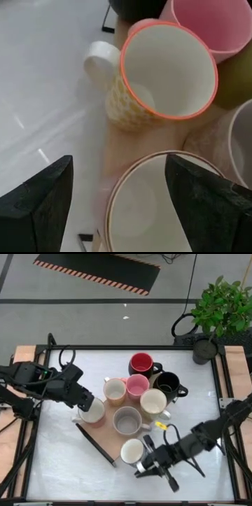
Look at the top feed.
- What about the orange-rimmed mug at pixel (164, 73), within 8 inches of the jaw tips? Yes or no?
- Yes
